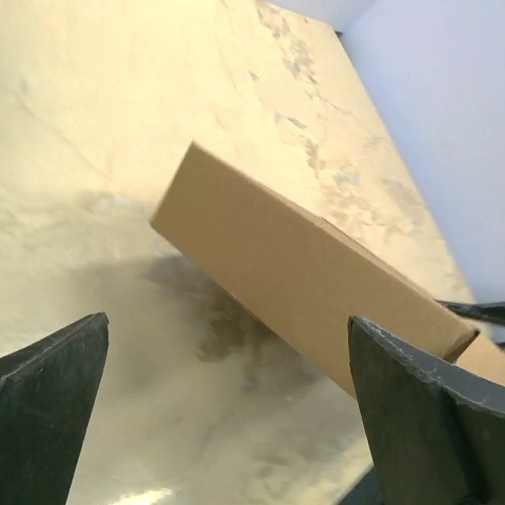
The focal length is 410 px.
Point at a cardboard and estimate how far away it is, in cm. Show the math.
Location: (299, 274)
Opposite edges: (269, 326), (339, 231)
Size in the image = sqrt((339 - 269)^2 + (326 - 231)^2) = 118 px
True size: about 6.8 cm
Depth = focal length * true size / size in the image = 410 * 6.8 / 118 = 23.6 cm
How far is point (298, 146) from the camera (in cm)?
59.7
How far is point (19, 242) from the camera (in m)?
0.313
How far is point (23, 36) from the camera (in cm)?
38.8
